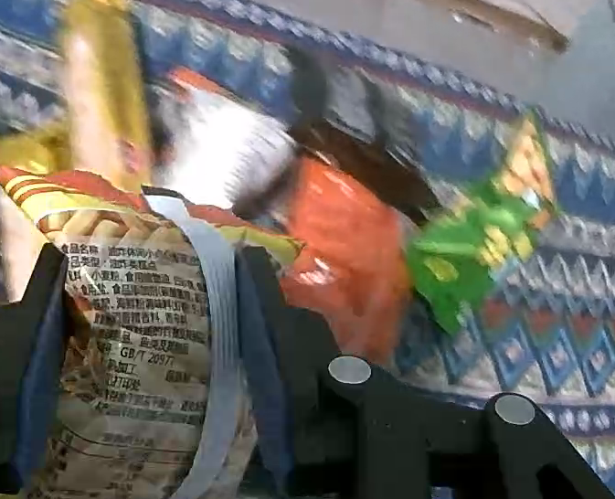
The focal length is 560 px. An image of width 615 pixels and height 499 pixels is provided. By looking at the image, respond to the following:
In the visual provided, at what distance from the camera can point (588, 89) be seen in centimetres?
74.0

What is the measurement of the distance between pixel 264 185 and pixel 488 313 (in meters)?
0.172

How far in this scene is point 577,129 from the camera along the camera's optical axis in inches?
15.09

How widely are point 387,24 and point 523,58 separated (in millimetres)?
274

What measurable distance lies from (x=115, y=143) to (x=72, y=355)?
17.3 cm

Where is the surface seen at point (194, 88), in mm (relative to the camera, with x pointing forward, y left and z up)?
(277, 57, 83)

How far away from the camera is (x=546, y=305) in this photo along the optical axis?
356 mm

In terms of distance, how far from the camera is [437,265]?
30.4 cm

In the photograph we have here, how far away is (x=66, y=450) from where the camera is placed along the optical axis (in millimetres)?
100

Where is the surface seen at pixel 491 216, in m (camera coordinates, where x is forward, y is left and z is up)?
(0.302, -0.102, 0.014)

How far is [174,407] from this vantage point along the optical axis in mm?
109

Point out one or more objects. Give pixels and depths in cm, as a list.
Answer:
- green packet [488, 245]: 29.4 cm
- printed snack pack [132, 345]: 10.5 cm

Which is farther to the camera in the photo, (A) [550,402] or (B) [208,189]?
(A) [550,402]

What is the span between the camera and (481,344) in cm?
34.1

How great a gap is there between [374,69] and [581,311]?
219 mm

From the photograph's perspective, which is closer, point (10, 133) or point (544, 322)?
point (10, 133)

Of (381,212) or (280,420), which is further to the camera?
(381,212)

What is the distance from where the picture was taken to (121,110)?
26.3cm
